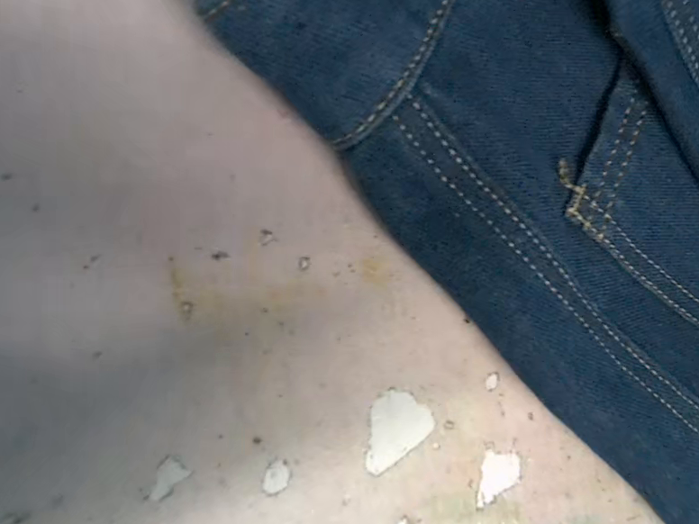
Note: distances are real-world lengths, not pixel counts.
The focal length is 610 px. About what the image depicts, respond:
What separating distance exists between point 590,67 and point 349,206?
0.278 feet

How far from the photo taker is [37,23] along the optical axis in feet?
0.460

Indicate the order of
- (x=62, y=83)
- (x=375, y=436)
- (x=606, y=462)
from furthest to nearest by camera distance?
(x=606, y=462), (x=375, y=436), (x=62, y=83)

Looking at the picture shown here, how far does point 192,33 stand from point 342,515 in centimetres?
11.5

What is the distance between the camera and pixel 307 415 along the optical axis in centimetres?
15.7

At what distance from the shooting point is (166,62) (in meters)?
0.148

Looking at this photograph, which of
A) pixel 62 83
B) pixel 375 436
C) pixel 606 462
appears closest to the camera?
pixel 62 83

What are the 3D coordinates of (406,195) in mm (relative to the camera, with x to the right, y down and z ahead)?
(16, -16, 162)

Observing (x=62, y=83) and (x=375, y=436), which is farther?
(x=375, y=436)

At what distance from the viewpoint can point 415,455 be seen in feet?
0.547

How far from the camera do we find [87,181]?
0.468 ft

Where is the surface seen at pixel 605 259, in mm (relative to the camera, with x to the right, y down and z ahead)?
(79, 0, 175)

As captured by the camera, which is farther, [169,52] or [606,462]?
[606,462]

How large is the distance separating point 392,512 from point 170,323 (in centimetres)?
7.2

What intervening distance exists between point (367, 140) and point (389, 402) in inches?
2.55

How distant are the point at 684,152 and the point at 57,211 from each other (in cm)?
17.0

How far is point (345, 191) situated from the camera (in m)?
0.161

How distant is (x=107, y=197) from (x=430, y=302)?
8.1 centimetres

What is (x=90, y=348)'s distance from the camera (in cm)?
14.3

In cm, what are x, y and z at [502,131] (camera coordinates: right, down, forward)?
(4.4, -3.4, 16.5)

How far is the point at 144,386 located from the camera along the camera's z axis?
14.6 centimetres

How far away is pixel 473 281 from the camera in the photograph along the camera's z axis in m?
0.170

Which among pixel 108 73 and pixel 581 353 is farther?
pixel 581 353
